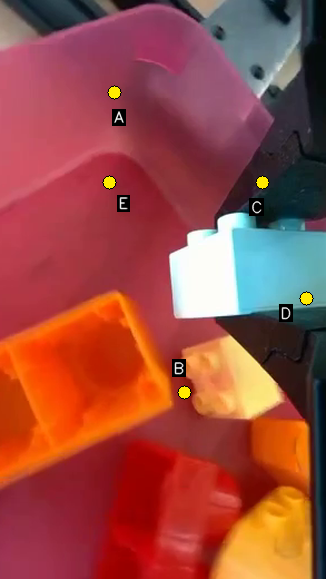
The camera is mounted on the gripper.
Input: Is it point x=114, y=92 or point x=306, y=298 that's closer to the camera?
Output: point x=306, y=298
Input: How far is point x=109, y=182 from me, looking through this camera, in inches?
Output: 6.9
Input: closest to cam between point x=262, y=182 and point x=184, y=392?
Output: point x=262, y=182
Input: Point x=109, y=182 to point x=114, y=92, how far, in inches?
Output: 1.5
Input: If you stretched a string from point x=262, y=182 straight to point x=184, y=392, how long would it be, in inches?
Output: 4.4
